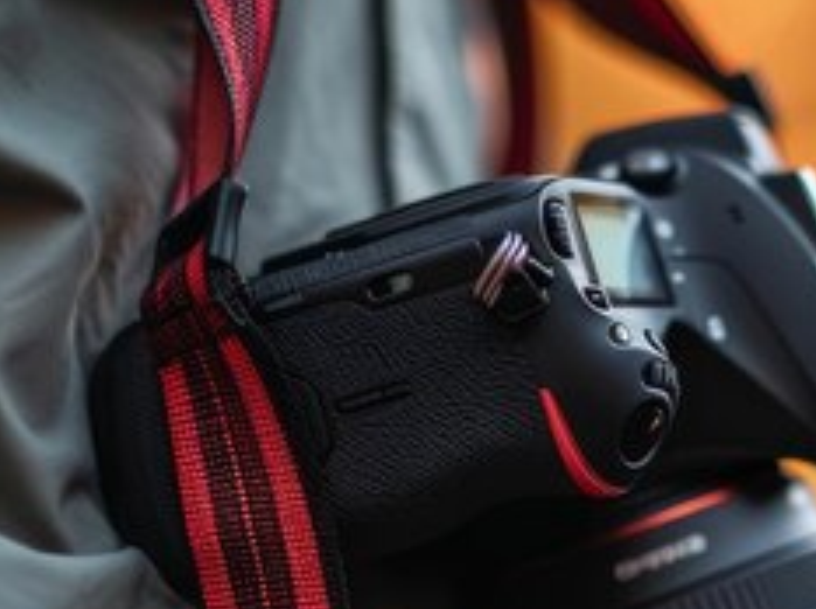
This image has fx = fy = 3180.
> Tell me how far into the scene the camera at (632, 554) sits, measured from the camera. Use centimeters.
64.1cm.
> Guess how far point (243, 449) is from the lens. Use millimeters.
590mm.
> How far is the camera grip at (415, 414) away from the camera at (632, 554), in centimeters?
6.4cm.
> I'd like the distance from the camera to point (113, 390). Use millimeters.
598mm.
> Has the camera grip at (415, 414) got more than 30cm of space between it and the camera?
Yes.
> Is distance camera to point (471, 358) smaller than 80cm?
Yes.
